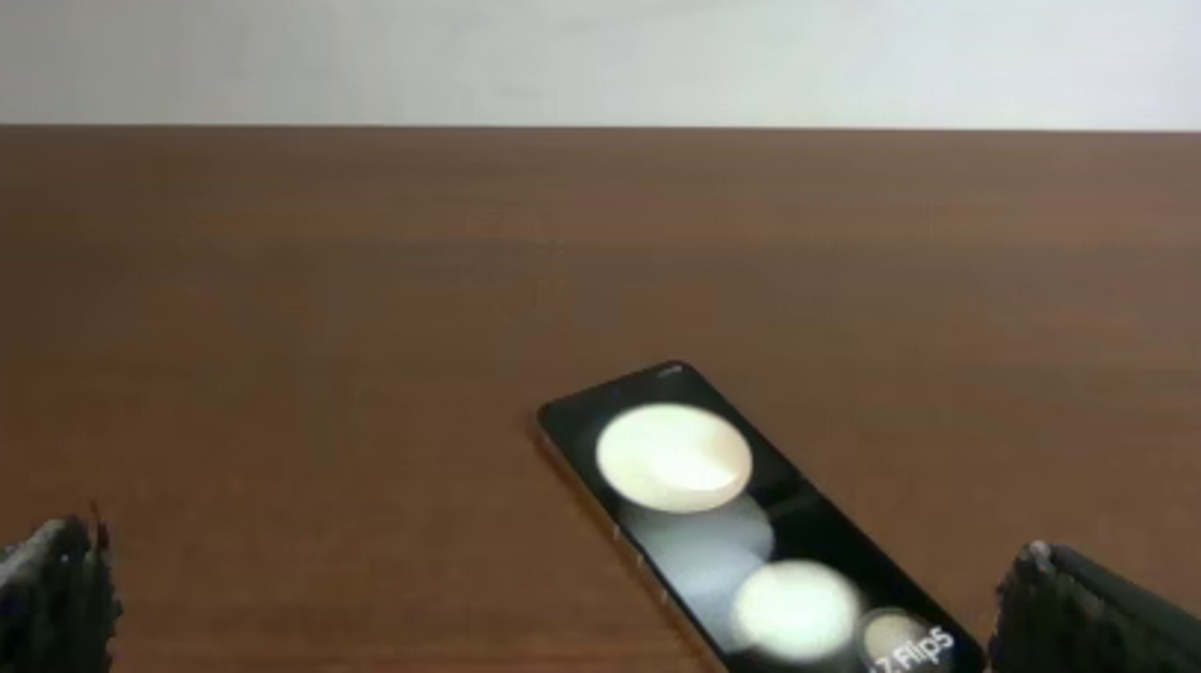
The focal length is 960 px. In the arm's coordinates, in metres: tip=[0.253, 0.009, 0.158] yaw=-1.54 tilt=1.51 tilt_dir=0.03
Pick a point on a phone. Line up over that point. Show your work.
Phone: pixel (839, 647)
Where the gripper would land: below the image
Offset right in the image ≈ 0.076 m
Offset up in the image ≈ 0.123 m
Image right, in the arm's axes = (cos(yaw), sin(yaw)) = (cos(-1.54), sin(-1.54)) = (0.031, -1.000)
Image up, in the arm's axes = (-sin(yaw), cos(yaw)) = (1.000, 0.031)
Move = offset right * image right + offset up * image up = 0.076 * (0.031, -1.000) + 0.123 * (1.000, 0.031) = (0.125, -0.072) m
Target = tip + move = (0.253, 0.009) + (0.125, -0.072) = (0.378, -0.063) m
Distance to move = sqrt(0.125^2 + (-0.072)^2) = 0.144 m
Already lined up (within 0.02 m)? 0.144 >= 0.02, so no
